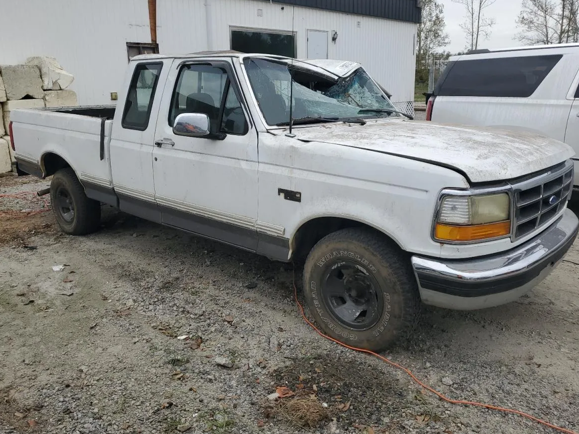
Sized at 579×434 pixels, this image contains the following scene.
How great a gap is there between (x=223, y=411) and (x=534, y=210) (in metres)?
2.32

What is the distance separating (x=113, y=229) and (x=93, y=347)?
9.64 ft

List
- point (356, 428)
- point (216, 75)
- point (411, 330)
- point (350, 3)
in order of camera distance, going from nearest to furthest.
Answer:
point (356, 428) < point (411, 330) < point (216, 75) < point (350, 3)

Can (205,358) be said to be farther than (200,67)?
No

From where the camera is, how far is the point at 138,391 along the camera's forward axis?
2.89m

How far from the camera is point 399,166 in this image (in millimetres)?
2821

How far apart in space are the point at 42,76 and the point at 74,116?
5.68m

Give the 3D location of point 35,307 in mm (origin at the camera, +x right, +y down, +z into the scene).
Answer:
(-2178, 773, 4008)

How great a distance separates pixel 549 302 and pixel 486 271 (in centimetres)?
170

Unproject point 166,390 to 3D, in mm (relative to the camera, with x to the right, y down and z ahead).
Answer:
(-760, 1072, 2897)

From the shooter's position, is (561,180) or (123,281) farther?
(123,281)

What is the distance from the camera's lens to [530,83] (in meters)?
5.99

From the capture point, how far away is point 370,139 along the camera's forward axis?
3.25m

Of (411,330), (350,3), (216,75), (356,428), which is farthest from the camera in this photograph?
(350,3)

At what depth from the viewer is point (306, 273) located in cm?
344

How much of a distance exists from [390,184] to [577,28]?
87.3 ft

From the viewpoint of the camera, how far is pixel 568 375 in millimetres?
3023

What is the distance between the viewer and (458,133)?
347 centimetres

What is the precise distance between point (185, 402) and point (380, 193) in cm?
173

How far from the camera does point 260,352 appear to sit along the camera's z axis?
3302 mm

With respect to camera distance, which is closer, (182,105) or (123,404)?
(123,404)

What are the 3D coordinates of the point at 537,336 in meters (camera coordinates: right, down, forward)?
(1.83, 0.88, 3.48)

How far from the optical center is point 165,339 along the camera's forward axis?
11.4 feet
